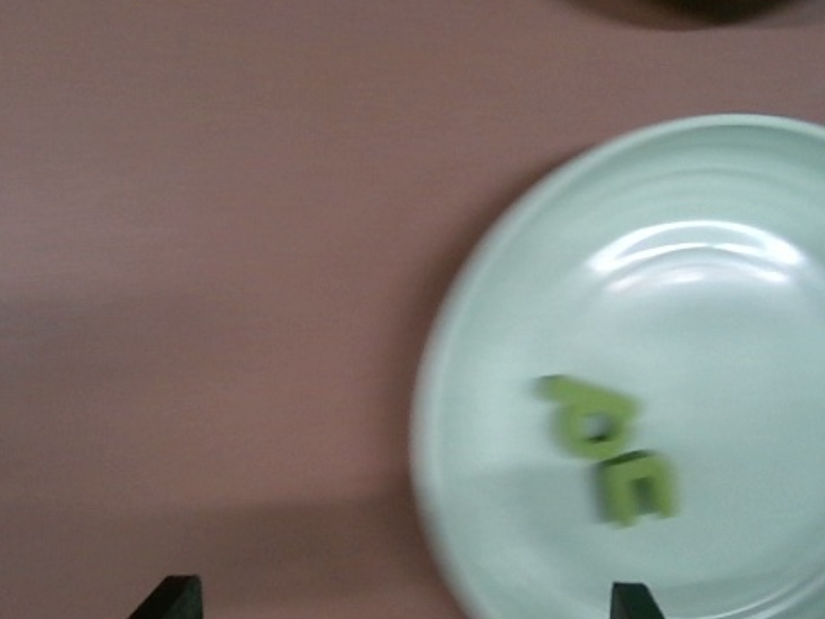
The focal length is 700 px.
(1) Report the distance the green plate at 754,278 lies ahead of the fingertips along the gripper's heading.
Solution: Roughly 3.2 in.
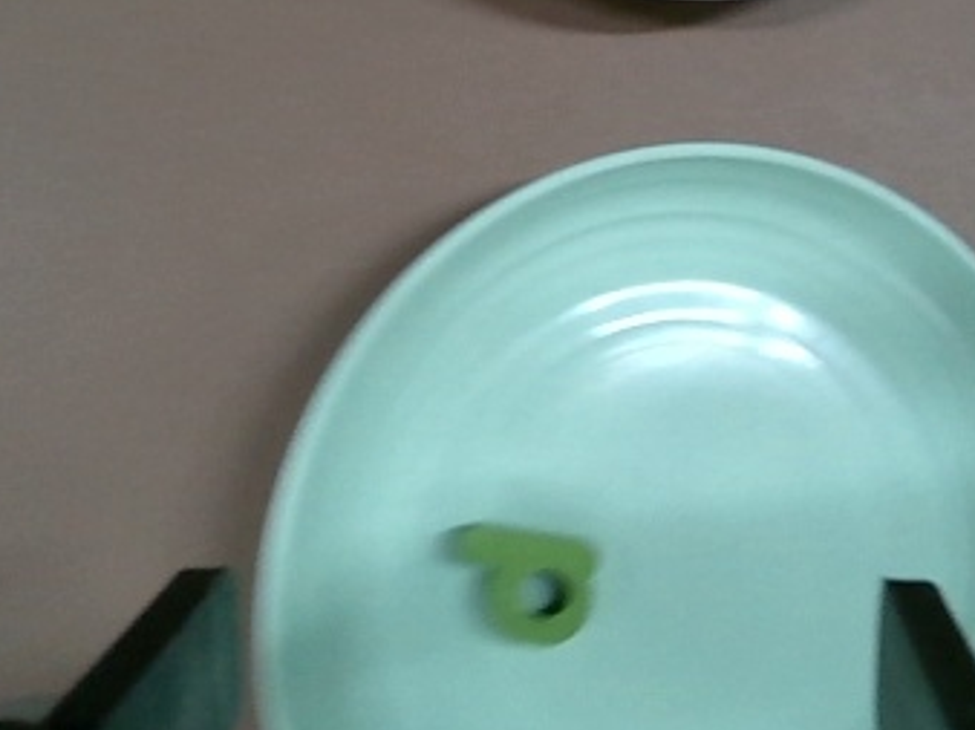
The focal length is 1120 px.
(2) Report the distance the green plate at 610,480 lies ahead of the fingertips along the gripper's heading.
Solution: Roughly 3.9 in.
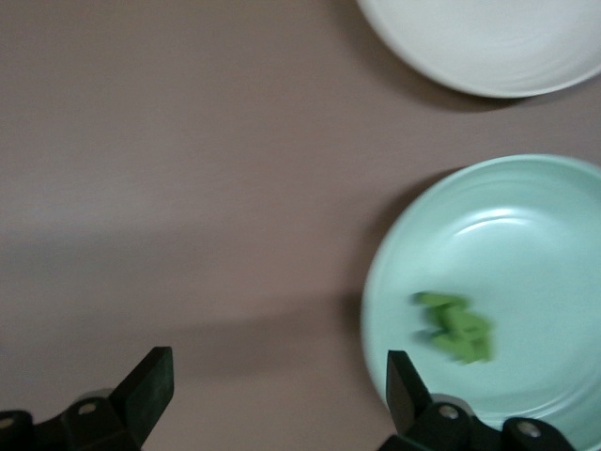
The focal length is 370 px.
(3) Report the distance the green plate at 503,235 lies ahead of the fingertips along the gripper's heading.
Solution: Roughly 3.2 in.
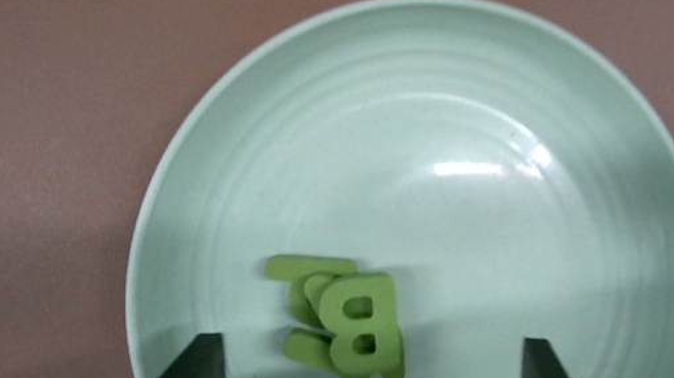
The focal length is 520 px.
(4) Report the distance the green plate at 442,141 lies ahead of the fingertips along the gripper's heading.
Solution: Roughly 1.5 in.
